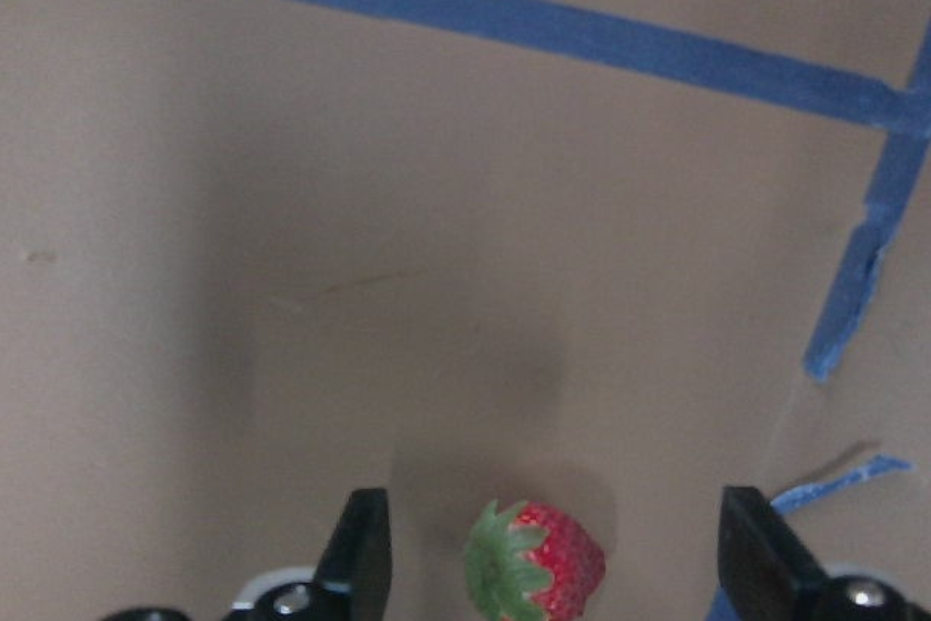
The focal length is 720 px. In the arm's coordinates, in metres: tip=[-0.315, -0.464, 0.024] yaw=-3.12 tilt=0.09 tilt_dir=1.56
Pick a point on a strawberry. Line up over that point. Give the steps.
Strawberry: pixel (536, 564)
Where the gripper would land: (552, 498)
Gap right in the picture ≈ -0.004 m
Gap up in the picture ≈ -0.009 m
Picture right, in the arm's axes = (cos(yaw), sin(yaw)) = (cos(-3.12), sin(-3.12)) = (-1.000, -0.022)
Picture up, in the arm's axes = (-sin(yaw), cos(yaw)) = (0.022, -1.000)
Move = gap right * picture right + gap up * picture up = -0.004 * (-1.000, -0.022) + (-0.009) * (0.022, -1.000) = (0.004, 0.009) m
New position = tip + move = (-0.315, -0.464) + (0.004, 0.009) = (-0.311, -0.455) m
Length of the move = sqrt(0.004^2 + 0.009^2) = 0.010 m
Lined up before moving (within 0.02 m)? 0.010 < 0.02, so yes
